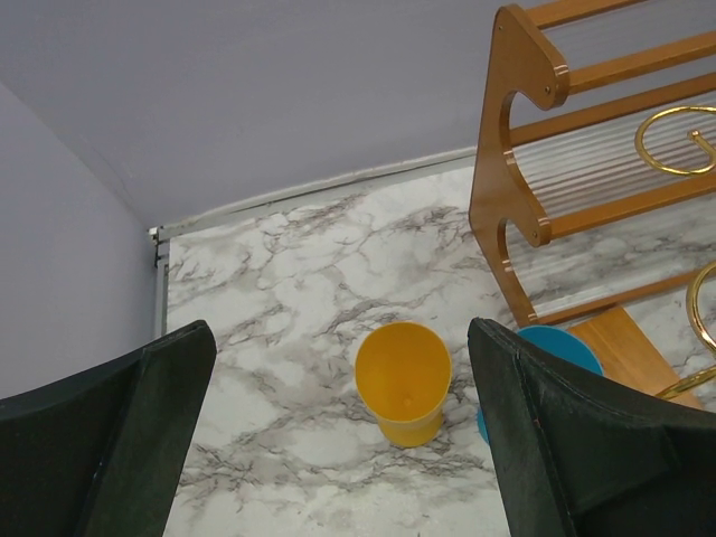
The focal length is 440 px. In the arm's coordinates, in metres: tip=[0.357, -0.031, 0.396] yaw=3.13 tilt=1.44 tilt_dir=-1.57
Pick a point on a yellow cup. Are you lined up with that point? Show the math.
Yellow cup: pixel (404, 366)
Going straight down, the gripper lands at: (397, 480)
Gap right in the image ≈ 0.017 m
Gap up in the image ≈ 0.082 m
Image right, in the arm's axes = (cos(yaw), sin(yaw)) = (cos(3.13), sin(3.13)) = (-1.000, 0.012)
Image up, in the arm's axes = (-sin(yaw), cos(yaw)) = (-0.012, -1.000)
Move = gap right · image right + gap up · image up = 0.017 · (-1.000, 0.012) + 0.082 · (-0.012, -1.000) = (-0.018, -0.082) m
Goal = tip + move = (0.357, -0.031) + (-0.018, -0.082) = (0.339, -0.113) m
Length of the move = √((-0.018)² + (-0.082)²) = 0.084 m
Lined up (within 0.02 m)? 0.084 ≥ 0.02, so no
